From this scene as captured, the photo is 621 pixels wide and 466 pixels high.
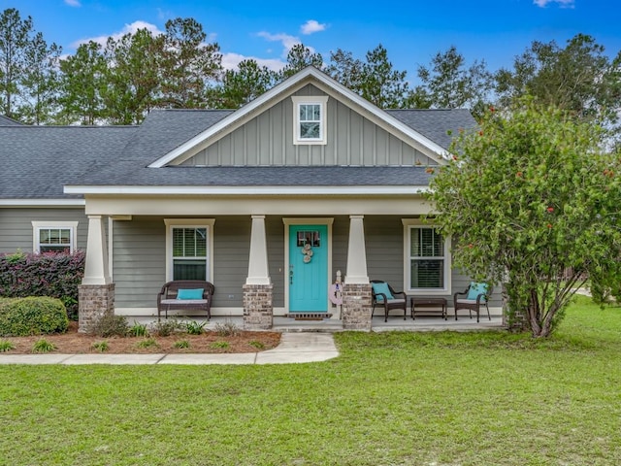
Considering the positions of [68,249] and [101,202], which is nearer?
[101,202]

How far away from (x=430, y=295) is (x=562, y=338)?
3.36 m

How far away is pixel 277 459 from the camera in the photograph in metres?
4.19

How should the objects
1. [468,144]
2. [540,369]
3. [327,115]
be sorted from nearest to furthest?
[540,369]
[468,144]
[327,115]

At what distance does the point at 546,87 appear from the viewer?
33.2 meters

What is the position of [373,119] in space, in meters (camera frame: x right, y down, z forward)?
(1.39, -2.51, 11.80)

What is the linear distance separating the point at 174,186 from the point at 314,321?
396 cm

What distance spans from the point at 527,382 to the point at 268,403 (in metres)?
3.19

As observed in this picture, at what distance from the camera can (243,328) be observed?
34.3ft

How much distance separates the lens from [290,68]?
27.9 meters

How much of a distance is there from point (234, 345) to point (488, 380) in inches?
167

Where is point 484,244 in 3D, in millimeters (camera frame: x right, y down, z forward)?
(2859, 183, 8742)

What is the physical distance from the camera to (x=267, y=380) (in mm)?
6621

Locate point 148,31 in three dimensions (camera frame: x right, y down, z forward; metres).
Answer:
(-8.30, -10.34, 27.36)

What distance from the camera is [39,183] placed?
13.0m

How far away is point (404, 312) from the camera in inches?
468

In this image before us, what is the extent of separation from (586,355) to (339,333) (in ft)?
13.7

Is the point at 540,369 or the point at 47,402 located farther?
the point at 540,369

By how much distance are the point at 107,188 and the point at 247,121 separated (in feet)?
11.3

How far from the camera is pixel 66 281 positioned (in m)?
10.9

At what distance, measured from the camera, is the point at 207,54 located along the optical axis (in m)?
28.3

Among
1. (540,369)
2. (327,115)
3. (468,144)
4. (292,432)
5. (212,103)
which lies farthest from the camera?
(212,103)
